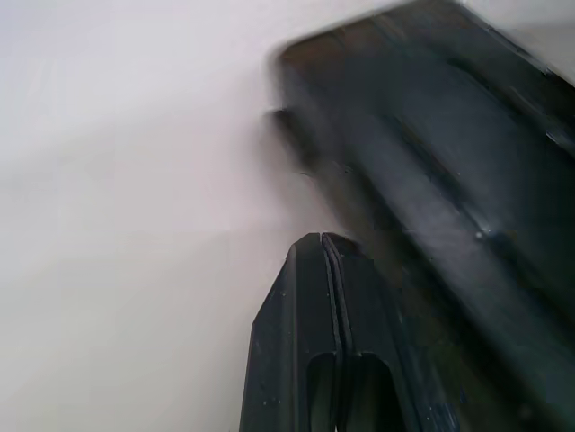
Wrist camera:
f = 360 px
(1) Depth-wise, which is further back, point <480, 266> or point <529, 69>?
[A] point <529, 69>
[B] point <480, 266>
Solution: [A] point <529, 69>
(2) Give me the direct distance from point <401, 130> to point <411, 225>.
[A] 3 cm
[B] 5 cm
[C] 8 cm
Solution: [A] 3 cm
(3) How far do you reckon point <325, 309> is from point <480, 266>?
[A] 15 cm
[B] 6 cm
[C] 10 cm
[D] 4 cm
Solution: [D] 4 cm
